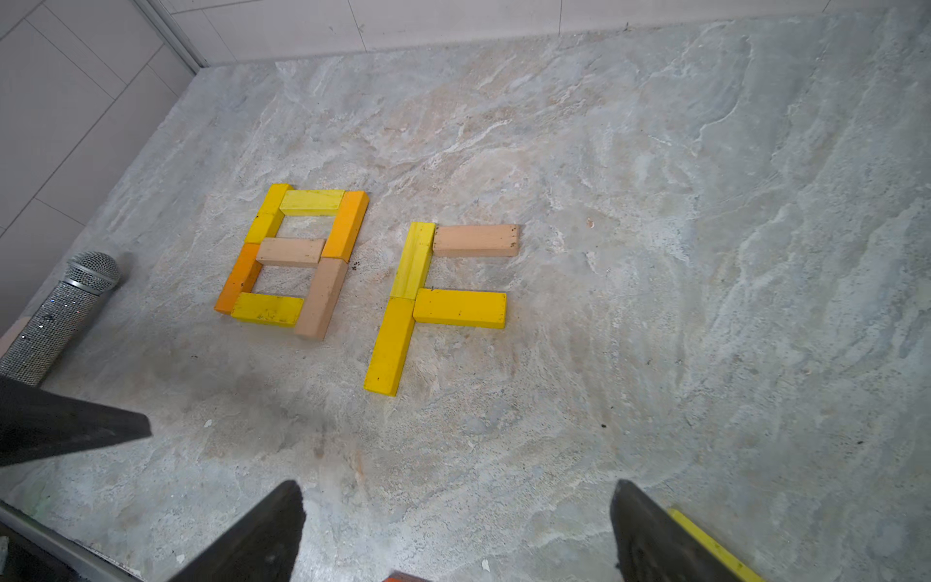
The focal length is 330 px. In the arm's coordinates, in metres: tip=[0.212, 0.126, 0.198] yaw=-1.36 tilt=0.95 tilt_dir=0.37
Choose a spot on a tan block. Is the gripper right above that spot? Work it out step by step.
Tan block: at (312, 324)
Where the gripper would land: (504, 490)
Offset right in the picture ≈ -0.196 m
Offset up in the picture ≈ 0.147 m
Picture right, in the arm's axes = (cos(yaw), sin(yaw)) = (cos(-1.36), sin(-1.36)) = (0.209, -0.978)
Picture up, in the arm's axes = (-sin(yaw), cos(yaw)) = (0.978, 0.209)
Move = offset right · picture right + offset up · picture up = -0.196 · (0.209, -0.978) + 0.147 · (0.978, 0.209) = (0.103, 0.222) m
Target = tip + move = (0.212, 0.126) + (0.103, 0.222) = (0.315, 0.348) m
Distance to move = √(0.103² + 0.222²) = 0.245 m
Lined up (within 0.02 m)? 0.245 ≥ 0.02, so no
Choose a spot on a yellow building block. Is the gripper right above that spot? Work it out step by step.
Yellow building block: at (418, 247)
Where the gripper would land: (504, 490)
Offset right in the picture ≈ -0.079 m
Offset up in the picture ≈ 0.222 m
Picture right, in the arm's axes = (cos(yaw), sin(yaw)) = (cos(-1.36), sin(-1.36)) = (0.209, -0.978)
Picture up, in the arm's axes = (-sin(yaw), cos(yaw)) = (0.978, 0.209)
Move = offset right · picture right + offset up · picture up = -0.079 · (0.209, -0.978) + 0.222 · (0.978, 0.209) = (0.201, 0.124) m
Target = tip + move = (0.212, 0.126) + (0.201, 0.124) = (0.413, 0.250) m
Distance to move = √(0.201² + 0.124²) = 0.236 m
Lined up (within 0.02 m)? 0.236 ≥ 0.02, so no
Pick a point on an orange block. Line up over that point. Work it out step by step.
Orange block: at (247, 267)
Where the gripper would land: (504, 490)
Offset right in the picture ≈ -0.305 m
Offset up in the picture ≈ 0.229 m
Picture right, in the arm's axes = (cos(yaw), sin(yaw)) = (cos(-1.36), sin(-1.36)) = (0.209, -0.978)
Picture up, in the arm's axes = (-sin(yaw), cos(yaw)) = (0.978, 0.209)
Move = offset right · picture right + offset up · picture up = -0.305 · (0.209, -0.978) + 0.229 · (0.978, 0.209) = (0.160, 0.346) m
Target = tip + move = (0.212, 0.126) + (0.160, 0.346) = (0.372, 0.472) m
Distance to move = √(0.160² + 0.346²) = 0.381 m
Lined up before moving (within 0.02 m)? 0.381 ≥ 0.02, so no
